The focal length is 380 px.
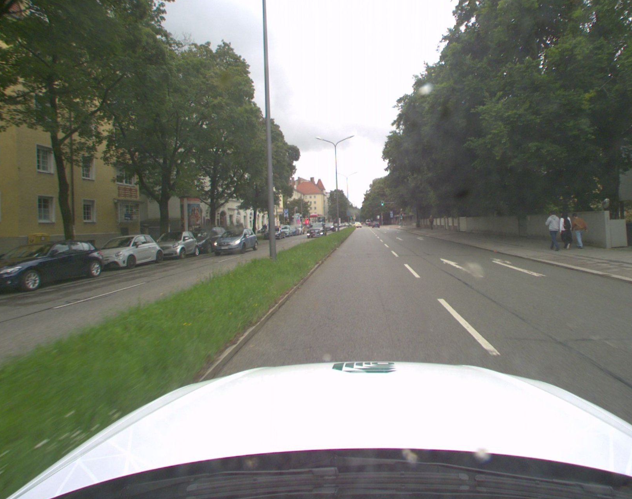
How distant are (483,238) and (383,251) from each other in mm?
10419

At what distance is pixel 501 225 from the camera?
27.0 m

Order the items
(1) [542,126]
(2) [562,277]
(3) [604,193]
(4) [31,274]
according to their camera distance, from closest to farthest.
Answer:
(2) [562,277] → (4) [31,274] → (1) [542,126] → (3) [604,193]

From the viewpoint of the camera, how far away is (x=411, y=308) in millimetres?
6600

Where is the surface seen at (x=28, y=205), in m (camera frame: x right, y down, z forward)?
(-16.62, -2.69, 24.24)

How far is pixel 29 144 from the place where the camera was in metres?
24.2

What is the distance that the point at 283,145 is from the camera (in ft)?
140

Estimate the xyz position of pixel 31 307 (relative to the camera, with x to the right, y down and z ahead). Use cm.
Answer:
(-623, 123, 936)

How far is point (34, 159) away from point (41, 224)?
153 inches

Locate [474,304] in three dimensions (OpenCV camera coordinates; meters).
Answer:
(2.88, 0.97, 6.60)

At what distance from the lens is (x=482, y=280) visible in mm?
9137

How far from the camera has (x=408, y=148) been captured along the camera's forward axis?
27.0 m

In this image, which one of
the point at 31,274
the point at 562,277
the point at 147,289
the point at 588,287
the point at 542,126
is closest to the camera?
the point at 588,287

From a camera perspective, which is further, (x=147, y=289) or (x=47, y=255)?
(x=47, y=255)

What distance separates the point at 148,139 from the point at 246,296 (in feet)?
66.5

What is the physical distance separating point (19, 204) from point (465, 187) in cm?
3250

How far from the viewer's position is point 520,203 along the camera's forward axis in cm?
2564

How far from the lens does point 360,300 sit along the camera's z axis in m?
7.36

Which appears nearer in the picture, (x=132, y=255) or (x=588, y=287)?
(x=588, y=287)

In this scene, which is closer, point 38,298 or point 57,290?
point 38,298

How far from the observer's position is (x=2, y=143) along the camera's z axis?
22.5 m

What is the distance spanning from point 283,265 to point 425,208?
48941mm

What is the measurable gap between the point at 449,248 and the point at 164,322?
17588 millimetres
